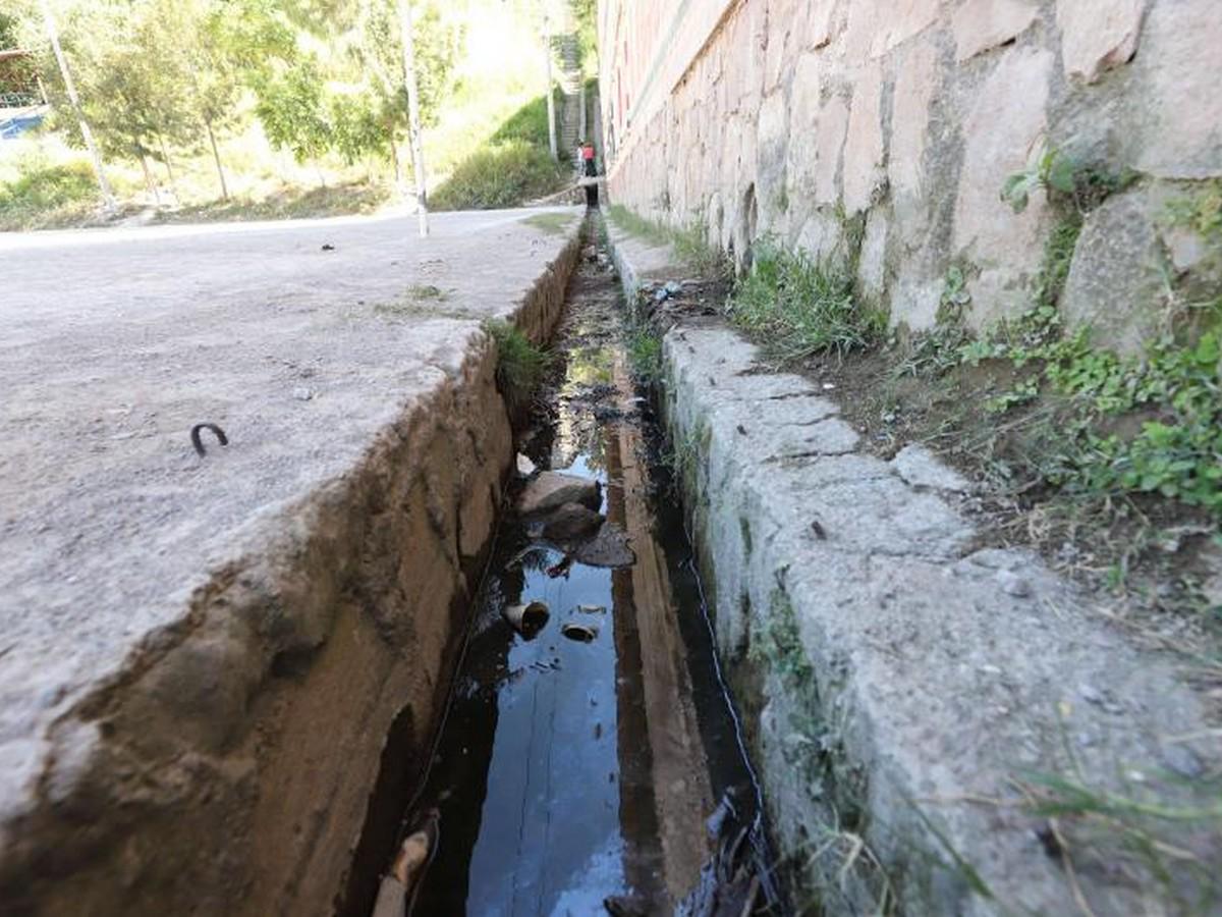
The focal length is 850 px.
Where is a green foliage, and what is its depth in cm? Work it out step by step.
Position in the image: (800, 307)
Edges: (738, 281), (880, 337)
Apparent size = √((880 - 738)² + (337 - 281)²) = 153 px
Physical size ≈ 35.2 cm
Distance from the camera = focal length × physical size / apparent size = 850 × 35.2 / 153 = 195.6 cm
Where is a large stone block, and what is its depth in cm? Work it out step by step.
Position in the image: (986, 173)
Edges: (986, 323), (1013, 51)
Apparent size = √((1013 - 986)² + (323 - 51)²) = 273 px
Physical size ≈ 43.7 cm
Distance from the camera = focal length × physical size / apparent size = 850 × 43.7 / 273 = 136.1 cm
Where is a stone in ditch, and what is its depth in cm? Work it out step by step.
Position in the image: (557, 493)
Edges: (518, 497), (600, 489)
Apparent size = √((600 - 518)² + (497 - 489)²) = 82 px
Physical size ≈ 20.2 cm
Distance from the camera = focal length × physical size / apparent size = 850 × 20.2 / 82 = 209.4 cm
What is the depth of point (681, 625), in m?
1.691
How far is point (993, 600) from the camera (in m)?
0.989
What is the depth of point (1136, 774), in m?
0.800
